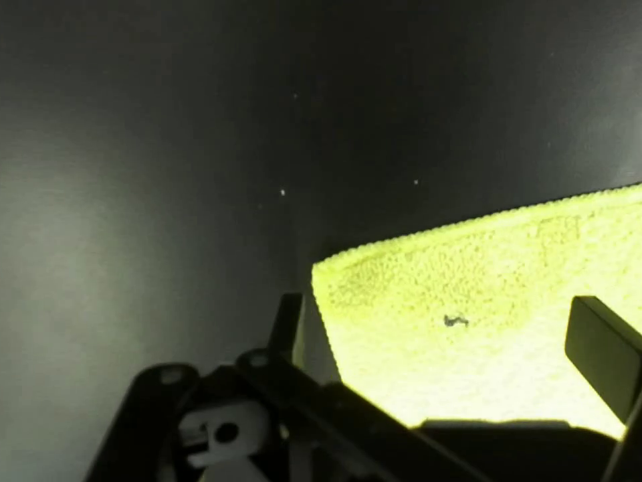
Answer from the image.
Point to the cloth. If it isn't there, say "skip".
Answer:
<517, 335>
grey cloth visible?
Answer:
no
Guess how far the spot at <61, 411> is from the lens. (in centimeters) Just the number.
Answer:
19.3
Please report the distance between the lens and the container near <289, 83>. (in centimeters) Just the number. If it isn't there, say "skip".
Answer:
skip
